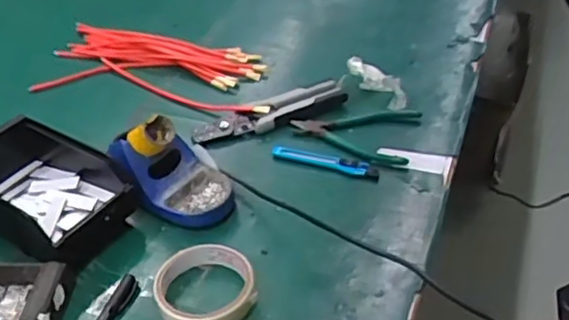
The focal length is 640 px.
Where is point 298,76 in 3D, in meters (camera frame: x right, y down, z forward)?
(0.019, -0.112, 0.851)

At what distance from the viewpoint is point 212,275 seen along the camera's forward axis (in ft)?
1.965

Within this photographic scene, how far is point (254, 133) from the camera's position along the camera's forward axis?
761 mm

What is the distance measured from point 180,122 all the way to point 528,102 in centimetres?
102.7

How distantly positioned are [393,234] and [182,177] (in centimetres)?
22.8

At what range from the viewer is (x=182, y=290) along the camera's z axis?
0.589m

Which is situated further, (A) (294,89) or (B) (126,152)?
(A) (294,89)

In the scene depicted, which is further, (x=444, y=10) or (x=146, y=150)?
(x=444, y=10)

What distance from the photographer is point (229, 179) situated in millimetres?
682

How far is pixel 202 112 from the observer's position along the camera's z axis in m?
0.806

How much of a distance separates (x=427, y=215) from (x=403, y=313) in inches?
4.67

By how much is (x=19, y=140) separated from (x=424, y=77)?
0.510m

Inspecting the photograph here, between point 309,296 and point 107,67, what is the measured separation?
1.563ft

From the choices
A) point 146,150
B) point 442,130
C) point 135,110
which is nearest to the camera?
point 146,150

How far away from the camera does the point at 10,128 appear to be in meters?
0.671

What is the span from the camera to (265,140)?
2.470 ft

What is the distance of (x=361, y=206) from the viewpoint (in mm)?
654

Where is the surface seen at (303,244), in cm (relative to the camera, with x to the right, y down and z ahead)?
(1.8, 8.0, 60.7)

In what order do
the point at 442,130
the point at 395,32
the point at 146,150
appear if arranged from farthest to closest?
the point at 395,32, the point at 442,130, the point at 146,150

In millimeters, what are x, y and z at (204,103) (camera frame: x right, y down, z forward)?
(-102, -72, 811)

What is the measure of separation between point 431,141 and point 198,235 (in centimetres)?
29.5

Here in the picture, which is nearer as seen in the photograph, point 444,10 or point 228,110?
point 228,110

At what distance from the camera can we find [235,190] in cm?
68.5
